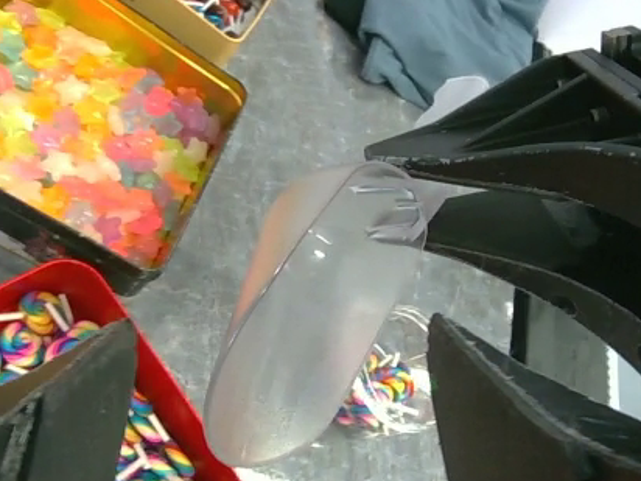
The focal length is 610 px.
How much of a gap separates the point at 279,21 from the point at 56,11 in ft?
0.703

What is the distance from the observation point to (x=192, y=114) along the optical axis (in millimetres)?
438

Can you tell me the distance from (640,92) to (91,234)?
0.971ft

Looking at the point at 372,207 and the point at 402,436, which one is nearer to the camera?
the point at 372,207

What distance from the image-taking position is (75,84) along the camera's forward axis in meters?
0.397

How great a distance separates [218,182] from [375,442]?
221 mm

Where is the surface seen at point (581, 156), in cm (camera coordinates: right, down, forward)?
(7.2, -2.3, 17.3)

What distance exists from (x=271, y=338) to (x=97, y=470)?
6.3 centimetres

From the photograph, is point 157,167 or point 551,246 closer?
point 551,246

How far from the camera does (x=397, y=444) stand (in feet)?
1.463

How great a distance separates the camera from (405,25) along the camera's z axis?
0.607 m

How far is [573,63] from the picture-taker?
210 millimetres

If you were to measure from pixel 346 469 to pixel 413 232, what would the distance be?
0.838ft

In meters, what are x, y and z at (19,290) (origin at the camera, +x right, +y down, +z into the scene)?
(-0.157, 0.026, 0.308)

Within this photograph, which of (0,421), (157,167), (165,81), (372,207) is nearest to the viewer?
(0,421)

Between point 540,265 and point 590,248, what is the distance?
1.8 cm

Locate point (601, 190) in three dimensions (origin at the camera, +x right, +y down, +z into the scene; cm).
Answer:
(7.7, -1.4, 17.2)

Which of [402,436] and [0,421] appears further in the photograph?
[402,436]

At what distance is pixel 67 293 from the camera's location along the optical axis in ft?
1.081

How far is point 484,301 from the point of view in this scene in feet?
1.866

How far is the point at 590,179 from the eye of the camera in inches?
6.82

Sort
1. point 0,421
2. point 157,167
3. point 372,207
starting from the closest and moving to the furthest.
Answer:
point 0,421 → point 372,207 → point 157,167

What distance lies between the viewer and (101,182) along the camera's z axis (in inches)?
14.96
